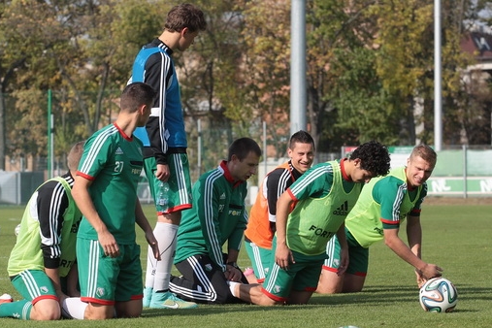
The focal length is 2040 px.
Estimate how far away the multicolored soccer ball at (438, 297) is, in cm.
1595.8
